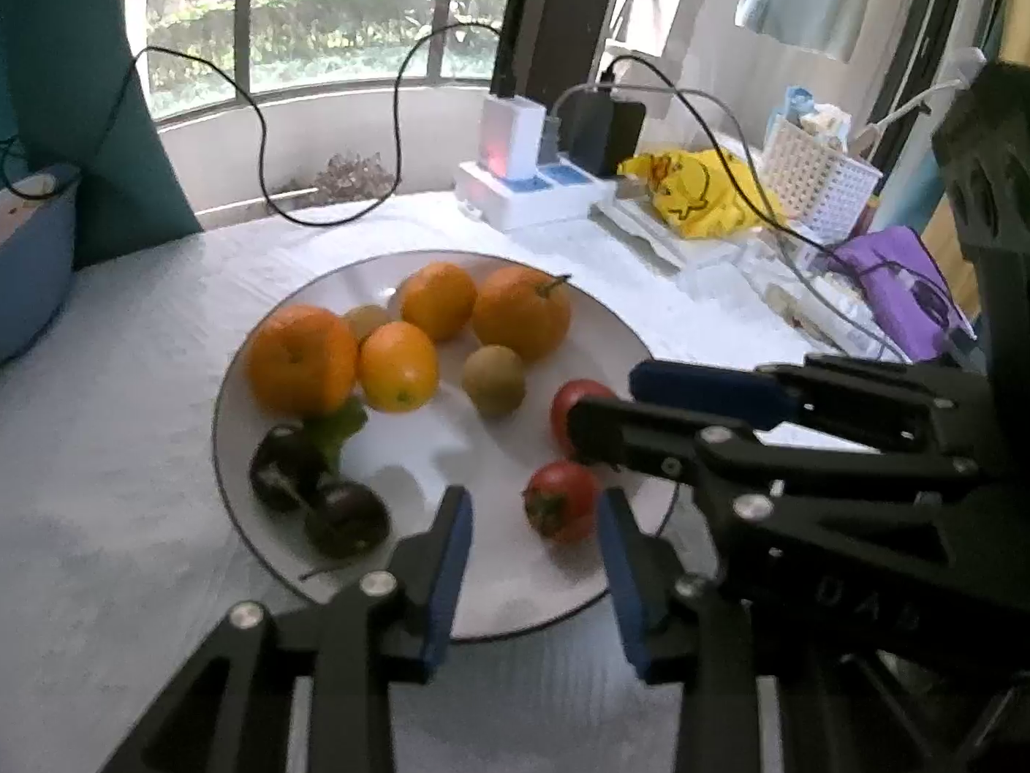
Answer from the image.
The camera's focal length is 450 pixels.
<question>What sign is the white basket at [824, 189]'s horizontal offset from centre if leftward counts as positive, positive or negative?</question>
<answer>negative</answer>
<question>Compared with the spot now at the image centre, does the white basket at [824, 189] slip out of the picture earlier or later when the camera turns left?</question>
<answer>earlier</answer>
